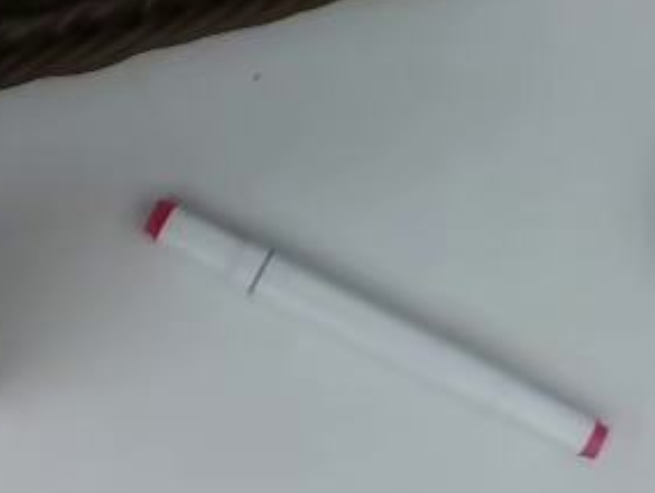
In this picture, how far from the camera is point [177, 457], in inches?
roughly 17.2 inches
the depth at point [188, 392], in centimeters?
roughly 43.6 centimeters
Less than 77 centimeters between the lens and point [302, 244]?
yes
